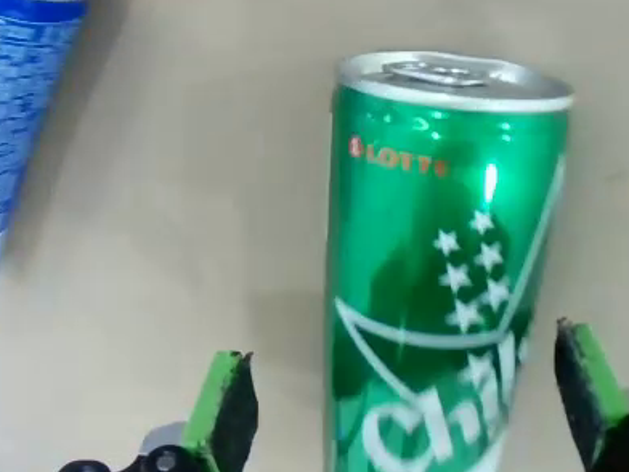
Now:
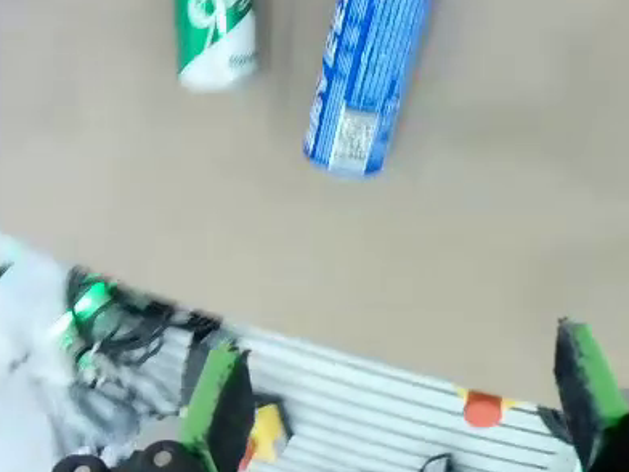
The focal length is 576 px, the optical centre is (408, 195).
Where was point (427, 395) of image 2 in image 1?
out of view
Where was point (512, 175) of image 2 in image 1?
[195, 386]
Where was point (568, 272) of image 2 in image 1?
out of view
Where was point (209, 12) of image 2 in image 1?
out of view
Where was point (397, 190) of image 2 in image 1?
[31, 329]
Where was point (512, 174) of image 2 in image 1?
[195, 384]
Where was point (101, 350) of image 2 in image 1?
out of view
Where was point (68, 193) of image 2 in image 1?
out of view
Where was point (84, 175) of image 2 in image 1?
out of view
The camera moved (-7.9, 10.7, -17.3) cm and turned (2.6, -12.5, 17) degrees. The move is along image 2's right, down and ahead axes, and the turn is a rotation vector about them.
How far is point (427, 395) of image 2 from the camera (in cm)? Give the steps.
Same point in image 1: out of view, so can't triangulate
Depth by eye ≈ 62.8 cm
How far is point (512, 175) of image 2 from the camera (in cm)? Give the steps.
Same point in image 1: (195, 386)
Lens distortion: too large to triangulate
Depth by eye ≈ 37.7 cm
